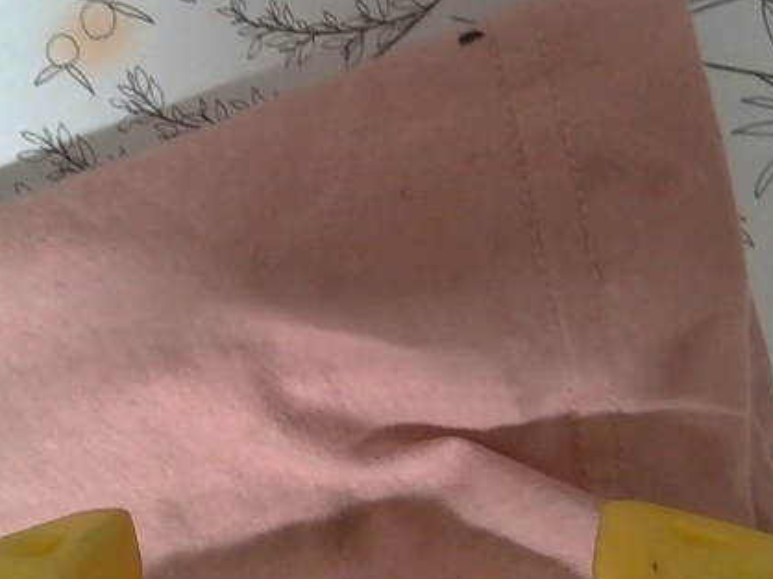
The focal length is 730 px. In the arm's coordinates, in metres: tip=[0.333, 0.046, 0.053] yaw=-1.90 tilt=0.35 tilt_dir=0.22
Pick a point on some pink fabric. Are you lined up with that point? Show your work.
Pink fabric: at (363, 333)
Spot straight below the gripper: (401, 439)
Offset right in the picture: about -0.006 m
Offset up in the picture: about 0.020 m
Picture right, in the arm's axes = (cos(yaw), sin(yaw)) = (cos(-1.90), sin(-1.90)) = (-0.323, -0.946)
Picture up, in the arm's axes = (-sin(yaw), cos(yaw)) = (0.946, -0.323)
Move = offset right * picture right + offset up * picture up = -0.006 * (-0.323, -0.946) + 0.020 * (0.946, -0.323) = (0.021, -0.001) m
New position = tip + move = (0.333, 0.046) + (0.021, -0.001) = (0.354, 0.045) m
Distance to move = sqrt(0.021^2 + (-0.001)^2) = 0.021 m
Lined up (within 0.02 m)? 0.021 >= 0.02, so no
